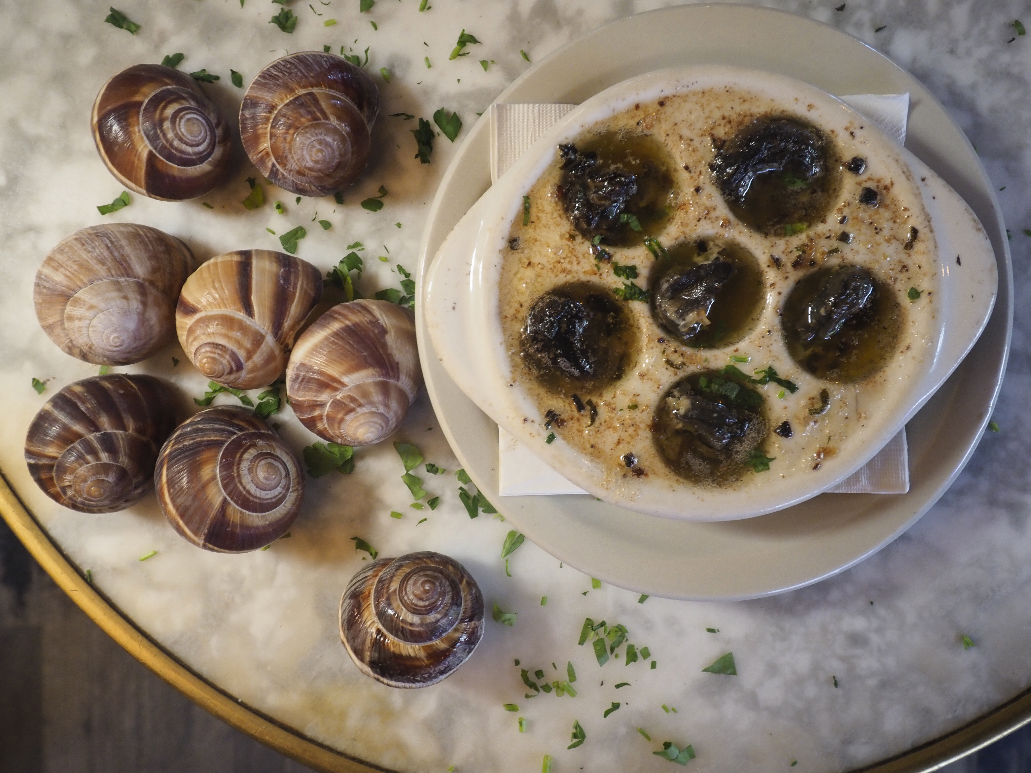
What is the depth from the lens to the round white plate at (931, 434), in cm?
23.8
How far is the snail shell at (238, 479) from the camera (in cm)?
23.3
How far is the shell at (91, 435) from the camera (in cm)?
23.4
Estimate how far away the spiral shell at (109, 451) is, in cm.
23.4
